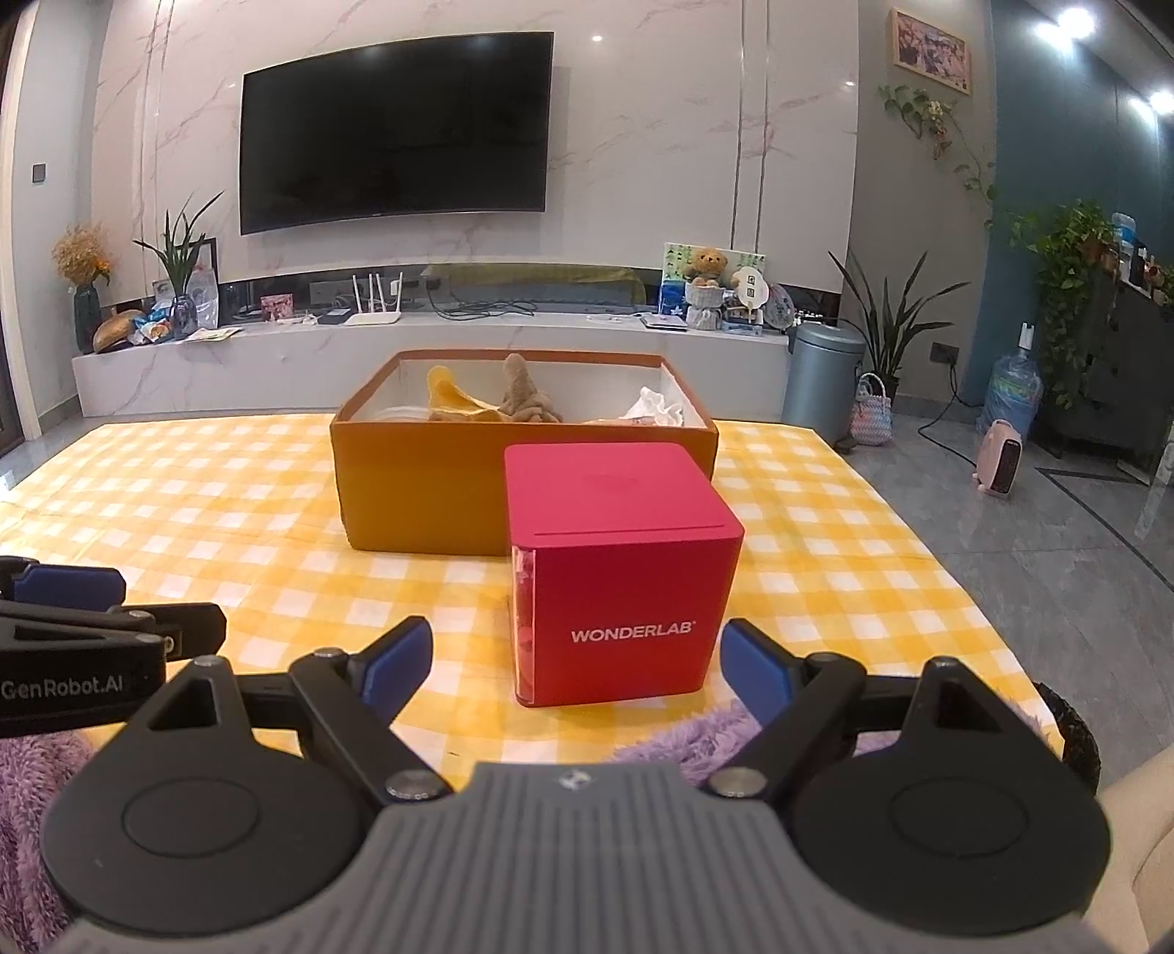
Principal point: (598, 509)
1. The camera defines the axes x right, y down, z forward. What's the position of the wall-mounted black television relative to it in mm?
(-511, -1292, 1537)
